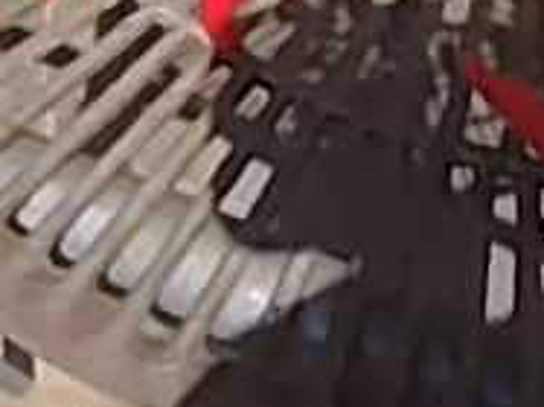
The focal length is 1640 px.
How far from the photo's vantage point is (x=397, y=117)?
0.336m

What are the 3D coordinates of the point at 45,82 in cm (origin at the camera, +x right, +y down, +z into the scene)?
(-4.7, -2.5, 33.9)

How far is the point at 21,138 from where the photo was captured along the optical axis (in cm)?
33.2

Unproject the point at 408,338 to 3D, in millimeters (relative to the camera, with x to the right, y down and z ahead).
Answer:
(26, 25, 310)

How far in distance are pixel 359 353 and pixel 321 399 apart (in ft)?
0.043

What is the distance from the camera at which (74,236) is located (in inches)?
12.69

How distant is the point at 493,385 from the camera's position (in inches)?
11.99

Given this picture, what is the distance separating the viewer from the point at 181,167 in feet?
1.078

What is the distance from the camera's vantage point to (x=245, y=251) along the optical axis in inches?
12.62

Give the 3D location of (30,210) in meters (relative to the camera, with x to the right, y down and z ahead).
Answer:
(-0.047, 0.001, 0.322)

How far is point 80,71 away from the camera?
1.119 feet

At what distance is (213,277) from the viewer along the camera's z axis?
31.6 centimetres

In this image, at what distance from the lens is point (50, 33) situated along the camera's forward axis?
34.4 centimetres
